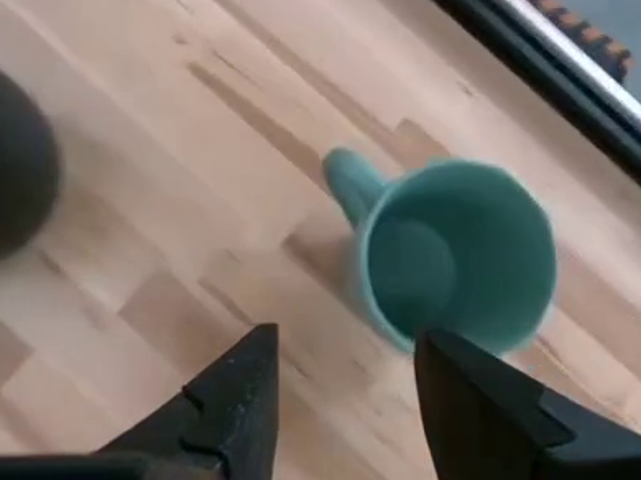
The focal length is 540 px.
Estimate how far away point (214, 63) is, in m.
0.32
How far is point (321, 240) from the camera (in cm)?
32.0
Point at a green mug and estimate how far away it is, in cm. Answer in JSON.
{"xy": [454, 245], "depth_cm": 30.7}
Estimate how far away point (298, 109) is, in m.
0.33
